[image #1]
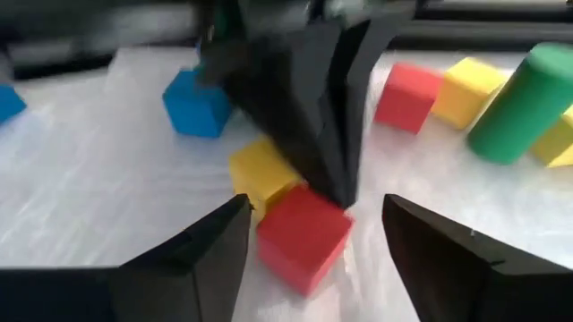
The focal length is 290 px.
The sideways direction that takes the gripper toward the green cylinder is right.
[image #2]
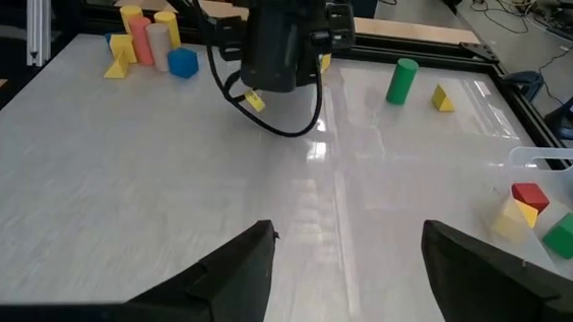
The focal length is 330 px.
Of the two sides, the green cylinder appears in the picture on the right.
